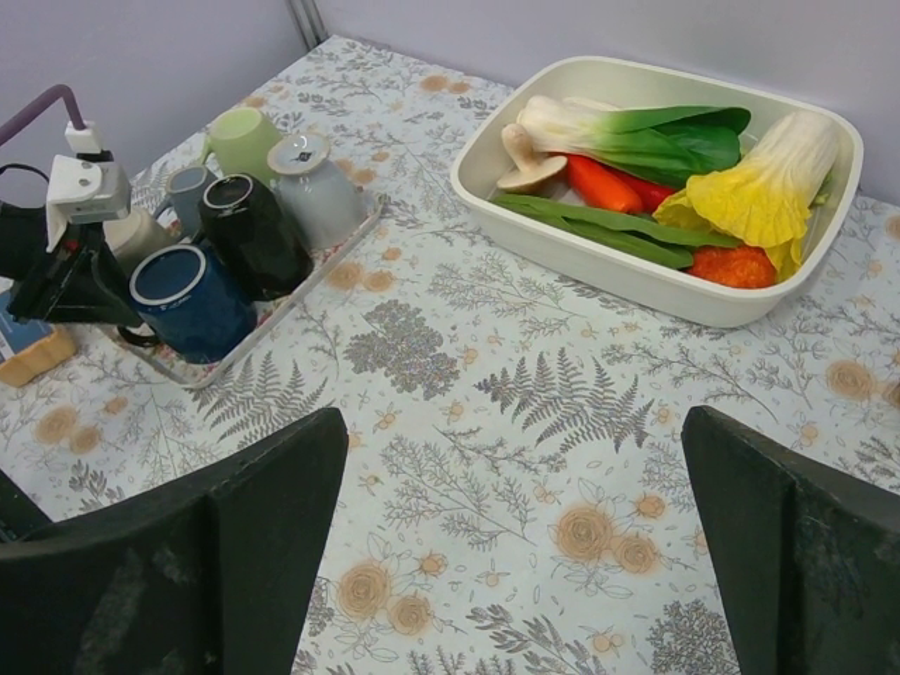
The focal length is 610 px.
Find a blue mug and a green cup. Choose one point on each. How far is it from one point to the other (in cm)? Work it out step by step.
Blue mug: at (194, 308), depth ≈ 54.4 cm
Green cup: at (241, 137), depth ≈ 63.5 cm
Difference in the image plane ≈ 18.6 cm
Depth difference = 63.5 - 54.4 = 9.1 cm
Straight-line distance = sqrt(difference in the image plane^2 + depth difference^2) = sqrt(18.6^2 + 9.1^2) = 20.7 cm
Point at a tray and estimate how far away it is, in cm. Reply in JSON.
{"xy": [194, 376], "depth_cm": 58.6}
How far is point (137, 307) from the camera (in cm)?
54.0
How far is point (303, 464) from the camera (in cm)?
12.0
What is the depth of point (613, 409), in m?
0.524
